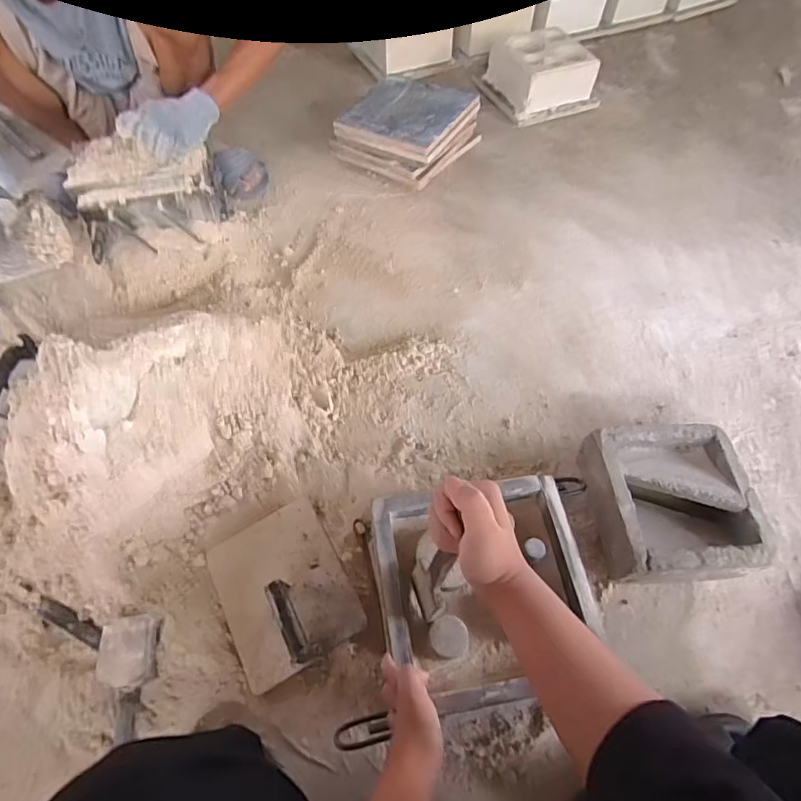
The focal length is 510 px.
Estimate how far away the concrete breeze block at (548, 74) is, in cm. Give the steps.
Edges: (481, 77), (597, 77)
Real span ≈ 28.9 cm
Apparent span = 597 - 481 = 116 px
Distance = focal length · real span / apparent span = 510 · 28.9 / 116 = 127.1 cm
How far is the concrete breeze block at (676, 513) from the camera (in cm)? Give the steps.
Edges: (587, 501), (759, 501)
Real span ≈ 24.6 cm
Apparent span = 759 - 587 = 172 px
Distance = focal length · real span / apparent span = 510 · 24.6 / 172 = 72.9 cm
